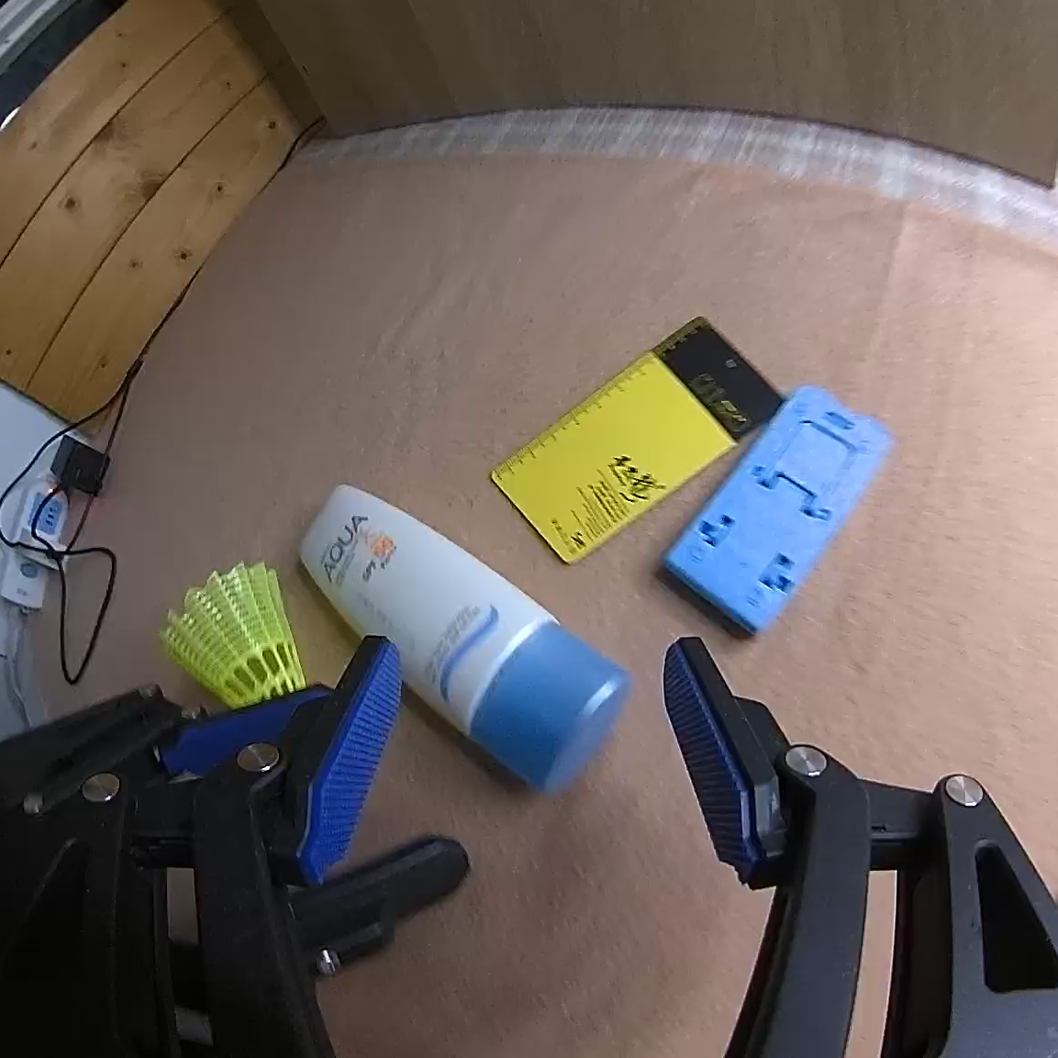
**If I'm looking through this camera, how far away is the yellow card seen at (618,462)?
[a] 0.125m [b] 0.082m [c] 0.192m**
[c] 0.192m

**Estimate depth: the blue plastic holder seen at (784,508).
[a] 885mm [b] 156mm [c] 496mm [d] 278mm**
[b] 156mm

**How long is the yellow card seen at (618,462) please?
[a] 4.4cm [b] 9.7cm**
[b] 9.7cm

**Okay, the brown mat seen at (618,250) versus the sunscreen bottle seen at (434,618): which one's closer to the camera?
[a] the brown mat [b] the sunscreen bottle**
[b] the sunscreen bottle

